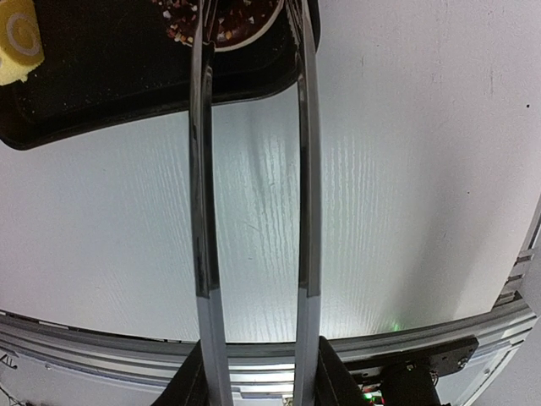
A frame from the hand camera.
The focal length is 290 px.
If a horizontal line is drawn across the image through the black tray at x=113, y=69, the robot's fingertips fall below it.
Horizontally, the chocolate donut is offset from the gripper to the left.
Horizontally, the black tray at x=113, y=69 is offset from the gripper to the left.
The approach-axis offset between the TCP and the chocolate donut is 102 millimetres.
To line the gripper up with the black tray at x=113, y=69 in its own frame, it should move 96 millimetres left and 96 millimetres up.
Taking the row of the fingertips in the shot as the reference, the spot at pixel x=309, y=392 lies below it.
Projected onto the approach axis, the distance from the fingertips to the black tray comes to 120 millimetres.
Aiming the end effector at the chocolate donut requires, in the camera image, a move up.
